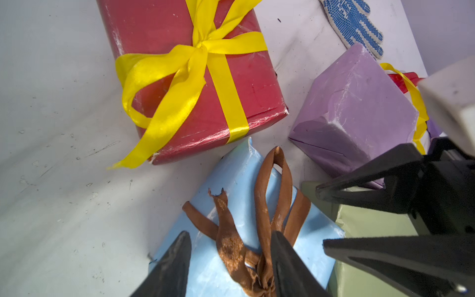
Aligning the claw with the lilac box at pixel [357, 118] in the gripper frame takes 14.5 centimetres to the right and 2.7 centimetres up.
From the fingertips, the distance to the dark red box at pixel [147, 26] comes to 15.6 centimetres.
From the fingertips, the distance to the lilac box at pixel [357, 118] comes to 19.5 centimetres.
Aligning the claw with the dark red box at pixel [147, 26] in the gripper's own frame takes 6.6 centimetres to the left and 10.7 centimetres up.
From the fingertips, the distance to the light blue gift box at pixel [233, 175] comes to 4.9 centimetres.
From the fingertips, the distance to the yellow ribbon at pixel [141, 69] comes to 11.2 centimetres.
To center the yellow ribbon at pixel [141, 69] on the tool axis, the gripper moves 5.8 centimetres to the left and 8.1 centimetres up.
